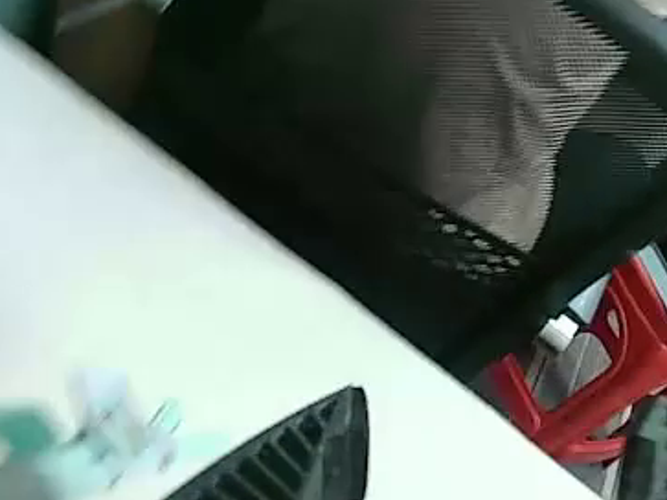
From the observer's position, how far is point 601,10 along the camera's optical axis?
54.3cm

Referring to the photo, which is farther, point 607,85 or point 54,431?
point 607,85

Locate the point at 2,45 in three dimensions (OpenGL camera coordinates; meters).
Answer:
(-0.186, 0.116, -0.495)

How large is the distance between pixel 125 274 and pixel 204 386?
73mm

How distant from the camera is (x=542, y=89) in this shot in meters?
0.609

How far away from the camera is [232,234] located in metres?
0.497

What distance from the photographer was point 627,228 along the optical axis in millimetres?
643

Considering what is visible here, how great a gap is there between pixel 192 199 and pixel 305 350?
11.1cm

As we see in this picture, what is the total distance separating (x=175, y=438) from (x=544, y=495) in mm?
241

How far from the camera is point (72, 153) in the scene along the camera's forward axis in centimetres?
47.5

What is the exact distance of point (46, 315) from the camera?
0.414 meters

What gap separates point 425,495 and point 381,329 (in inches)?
4.12

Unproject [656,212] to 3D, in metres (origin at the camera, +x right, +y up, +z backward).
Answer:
(0.247, 0.029, -0.617)

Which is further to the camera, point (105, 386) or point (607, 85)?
point (607, 85)

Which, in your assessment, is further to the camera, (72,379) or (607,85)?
(607,85)

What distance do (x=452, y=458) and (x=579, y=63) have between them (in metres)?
0.294

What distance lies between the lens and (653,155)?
1.963ft

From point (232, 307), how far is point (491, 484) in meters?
0.190

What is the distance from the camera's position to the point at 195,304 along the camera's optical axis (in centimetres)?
45.9

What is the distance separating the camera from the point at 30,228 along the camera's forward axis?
1.432ft

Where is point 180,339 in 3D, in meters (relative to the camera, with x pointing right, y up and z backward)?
(-0.080, -0.047, -0.443)
